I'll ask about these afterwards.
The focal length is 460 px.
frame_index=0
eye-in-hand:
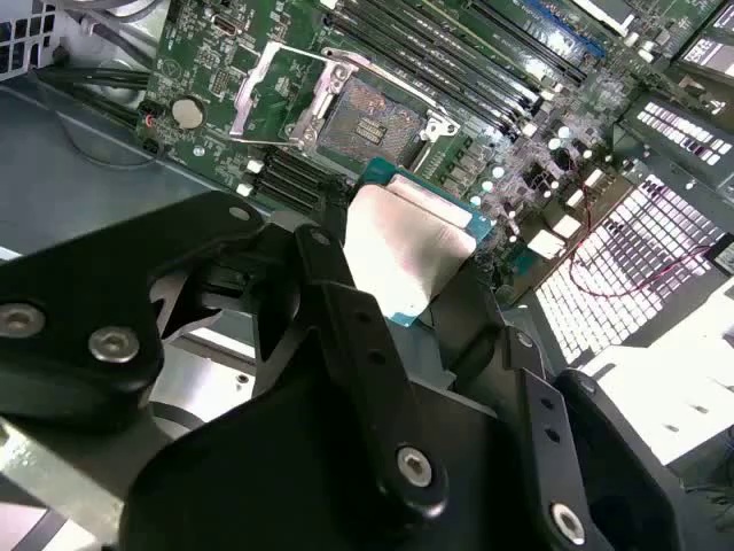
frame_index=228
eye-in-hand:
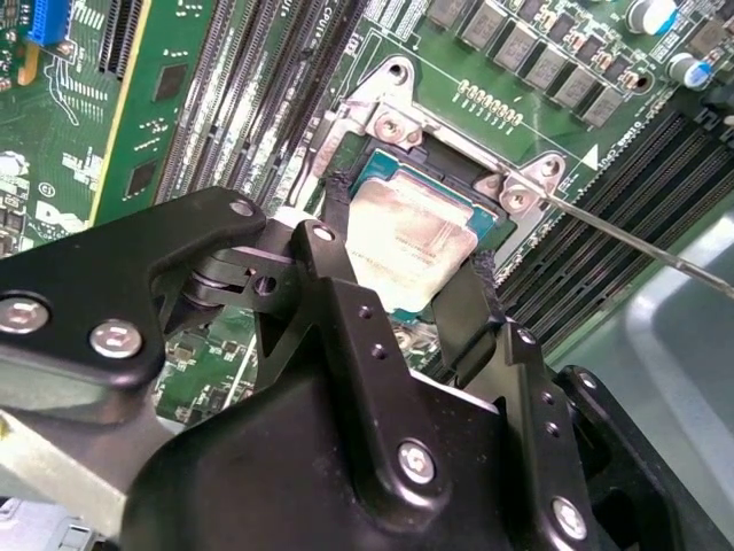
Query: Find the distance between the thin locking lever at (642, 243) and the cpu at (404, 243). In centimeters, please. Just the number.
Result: 6.6
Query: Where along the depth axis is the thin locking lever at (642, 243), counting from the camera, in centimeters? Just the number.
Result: 10.8
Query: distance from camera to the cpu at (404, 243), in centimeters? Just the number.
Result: 14.7
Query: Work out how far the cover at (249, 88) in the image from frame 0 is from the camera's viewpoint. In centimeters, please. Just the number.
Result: 24.9
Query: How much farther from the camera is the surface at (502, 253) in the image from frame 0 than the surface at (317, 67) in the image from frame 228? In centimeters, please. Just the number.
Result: 24.2
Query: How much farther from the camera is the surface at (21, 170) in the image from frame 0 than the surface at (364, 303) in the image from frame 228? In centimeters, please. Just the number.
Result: 16.4
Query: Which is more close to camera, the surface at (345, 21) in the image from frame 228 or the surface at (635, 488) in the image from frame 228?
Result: surface at (635, 488) in the image from frame 228
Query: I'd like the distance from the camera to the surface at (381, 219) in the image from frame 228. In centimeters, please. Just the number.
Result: 14.3
